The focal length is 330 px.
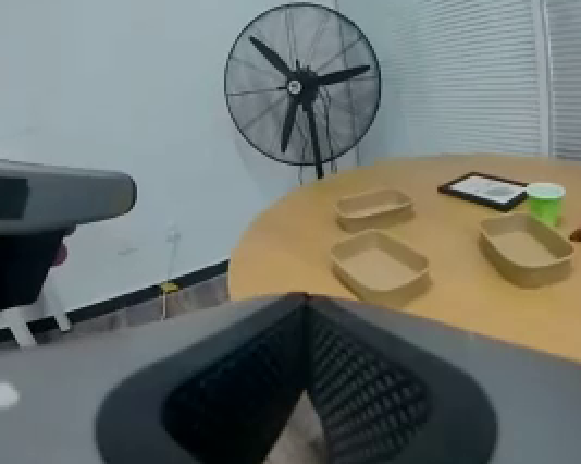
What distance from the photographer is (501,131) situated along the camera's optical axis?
1023 millimetres

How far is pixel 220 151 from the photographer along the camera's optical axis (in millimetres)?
1786

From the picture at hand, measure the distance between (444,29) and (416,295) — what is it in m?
1.100

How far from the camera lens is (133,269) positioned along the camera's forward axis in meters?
1.835

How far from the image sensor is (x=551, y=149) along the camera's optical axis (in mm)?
884

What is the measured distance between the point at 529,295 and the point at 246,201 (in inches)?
65.83

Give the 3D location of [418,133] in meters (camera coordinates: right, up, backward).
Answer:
(0.591, 0.428, -1.390)

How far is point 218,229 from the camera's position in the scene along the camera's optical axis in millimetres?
1958

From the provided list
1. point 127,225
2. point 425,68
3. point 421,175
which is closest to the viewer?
point 421,175

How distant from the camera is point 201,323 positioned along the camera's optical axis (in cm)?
9.1

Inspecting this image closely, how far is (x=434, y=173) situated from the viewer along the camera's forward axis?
0.934 metres

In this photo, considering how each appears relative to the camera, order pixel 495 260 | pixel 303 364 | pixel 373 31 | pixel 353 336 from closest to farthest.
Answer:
pixel 353 336
pixel 303 364
pixel 495 260
pixel 373 31

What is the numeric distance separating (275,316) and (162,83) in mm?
1755

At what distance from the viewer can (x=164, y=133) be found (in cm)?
163.3

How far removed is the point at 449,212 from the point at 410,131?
0.870 m

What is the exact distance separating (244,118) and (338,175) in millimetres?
705

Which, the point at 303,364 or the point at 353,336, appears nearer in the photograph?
the point at 353,336

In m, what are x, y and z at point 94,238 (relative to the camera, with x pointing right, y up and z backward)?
(-1.049, -0.078, -1.685)

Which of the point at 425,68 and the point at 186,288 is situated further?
the point at 186,288

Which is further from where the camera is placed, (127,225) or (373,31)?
(127,225)

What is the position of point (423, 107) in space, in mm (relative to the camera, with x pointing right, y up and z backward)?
(589, 524, -1303)

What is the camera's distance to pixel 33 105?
4.338 ft

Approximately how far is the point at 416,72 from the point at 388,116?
300mm
